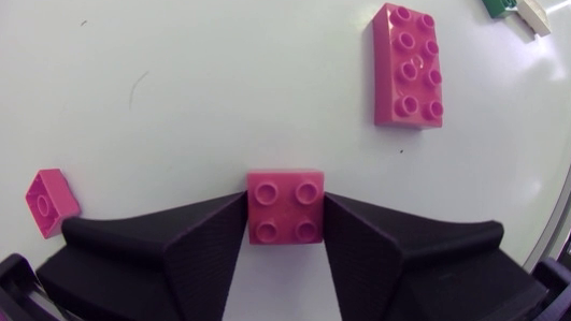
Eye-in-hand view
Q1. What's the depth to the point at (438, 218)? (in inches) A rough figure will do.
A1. Close to 5in.

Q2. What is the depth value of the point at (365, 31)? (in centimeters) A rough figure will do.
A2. The point at (365, 31) sits about 12cm away.

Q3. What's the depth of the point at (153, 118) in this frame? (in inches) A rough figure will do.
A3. Roughly 4in.

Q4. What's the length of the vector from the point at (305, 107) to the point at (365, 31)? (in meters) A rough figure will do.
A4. They're about 0.06m apart.

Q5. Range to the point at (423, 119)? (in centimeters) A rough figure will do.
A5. Maybe 10cm.

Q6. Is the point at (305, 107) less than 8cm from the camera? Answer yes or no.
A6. no

